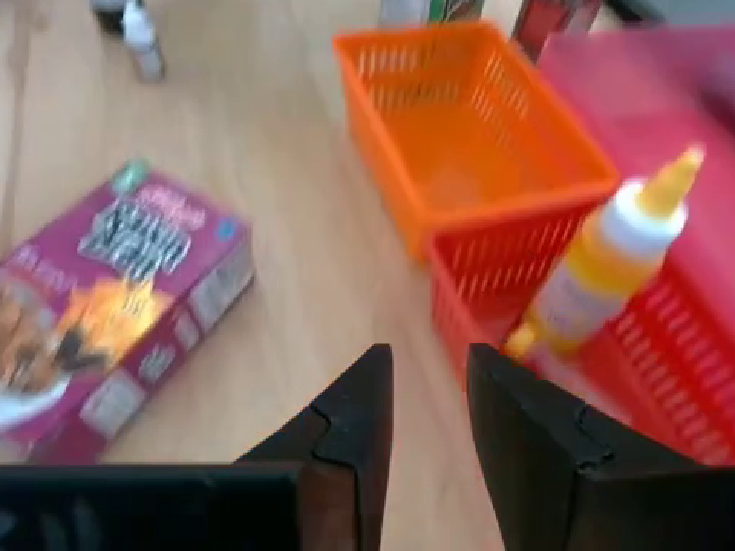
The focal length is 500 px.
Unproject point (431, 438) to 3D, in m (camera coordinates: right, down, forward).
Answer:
(0.029, 0.073, 0.221)

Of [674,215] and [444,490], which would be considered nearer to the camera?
[674,215]

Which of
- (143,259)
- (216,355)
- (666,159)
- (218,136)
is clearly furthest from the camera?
(666,159)

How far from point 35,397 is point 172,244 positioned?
76mm

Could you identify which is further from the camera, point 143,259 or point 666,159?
point 666,159

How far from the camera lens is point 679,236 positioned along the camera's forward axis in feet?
0.728

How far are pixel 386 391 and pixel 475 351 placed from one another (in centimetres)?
2.6

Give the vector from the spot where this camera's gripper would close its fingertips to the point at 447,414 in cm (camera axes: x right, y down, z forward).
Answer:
(2.4, 4.5, 12.0)

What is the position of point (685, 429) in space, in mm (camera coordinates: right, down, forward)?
(147, 71, 223)

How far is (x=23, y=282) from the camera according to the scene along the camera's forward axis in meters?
0.197

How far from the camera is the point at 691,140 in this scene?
0.366m

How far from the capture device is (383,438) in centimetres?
8.2

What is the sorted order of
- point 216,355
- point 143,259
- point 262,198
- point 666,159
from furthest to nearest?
point 666,159
point 262,198
point 216,355
point 143,259

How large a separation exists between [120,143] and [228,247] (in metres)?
0.144

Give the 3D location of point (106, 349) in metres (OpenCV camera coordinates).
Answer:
(-0.098, 0.028, 0.186)

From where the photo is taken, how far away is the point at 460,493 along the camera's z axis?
0.209 metres

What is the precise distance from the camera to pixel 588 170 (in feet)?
0.852

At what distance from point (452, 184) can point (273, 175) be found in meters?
0.111

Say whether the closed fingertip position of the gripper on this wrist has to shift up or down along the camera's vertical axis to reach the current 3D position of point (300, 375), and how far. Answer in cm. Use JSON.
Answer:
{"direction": "down", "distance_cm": 2.8}

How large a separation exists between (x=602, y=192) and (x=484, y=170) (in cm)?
9.4

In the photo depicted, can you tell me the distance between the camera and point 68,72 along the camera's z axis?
13.26 inches

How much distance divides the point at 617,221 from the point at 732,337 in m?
0.075

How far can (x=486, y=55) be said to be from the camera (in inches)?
12.85

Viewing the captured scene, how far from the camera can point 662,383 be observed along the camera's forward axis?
23.1 centimetres

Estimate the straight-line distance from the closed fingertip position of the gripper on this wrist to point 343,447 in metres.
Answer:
0.050

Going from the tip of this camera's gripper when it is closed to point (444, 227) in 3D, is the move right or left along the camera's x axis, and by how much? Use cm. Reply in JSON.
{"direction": "right", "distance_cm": 2.1}

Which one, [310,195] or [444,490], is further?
[310,195]
